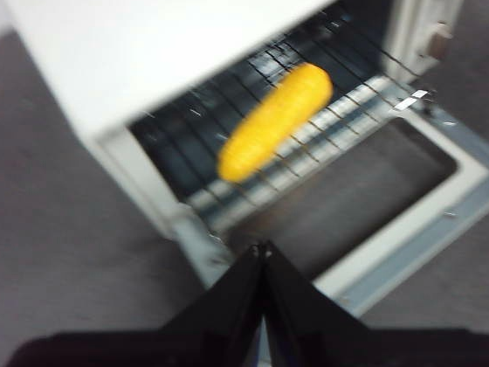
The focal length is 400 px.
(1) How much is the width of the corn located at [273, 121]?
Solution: 4.0cm
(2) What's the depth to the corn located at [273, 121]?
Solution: 34.1cm
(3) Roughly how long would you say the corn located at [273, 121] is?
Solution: 13.3cm
